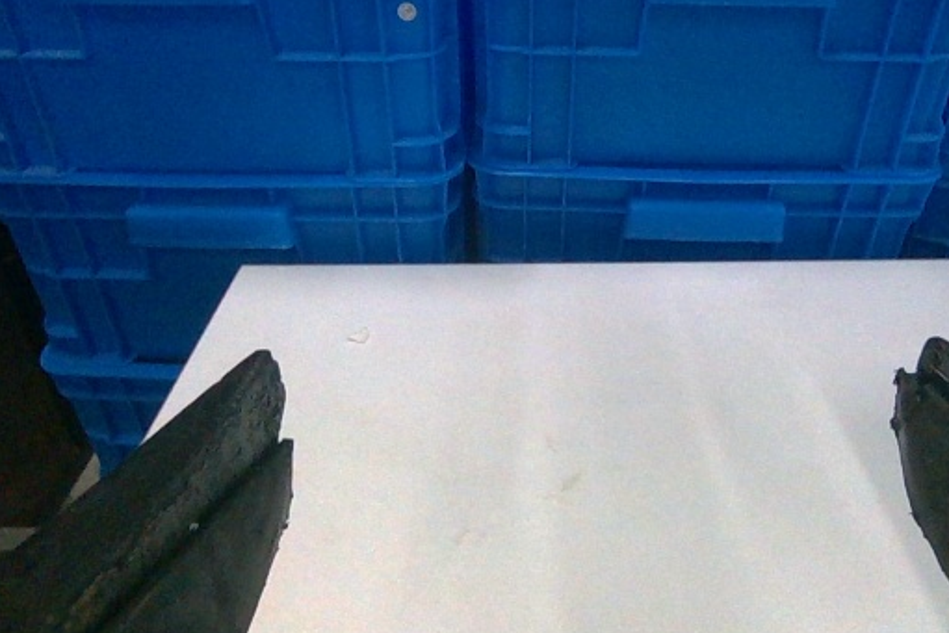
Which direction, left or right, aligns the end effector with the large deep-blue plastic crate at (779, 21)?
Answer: right
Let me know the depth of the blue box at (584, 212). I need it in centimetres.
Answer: 51.4
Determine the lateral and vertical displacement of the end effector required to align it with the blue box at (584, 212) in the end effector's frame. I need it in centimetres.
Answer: 2.7 to the right / 19.3 down
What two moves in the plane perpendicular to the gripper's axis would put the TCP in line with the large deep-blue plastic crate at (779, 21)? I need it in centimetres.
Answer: 13.9 to the right / 6.0 down
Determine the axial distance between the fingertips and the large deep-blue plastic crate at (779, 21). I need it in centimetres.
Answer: 36.7
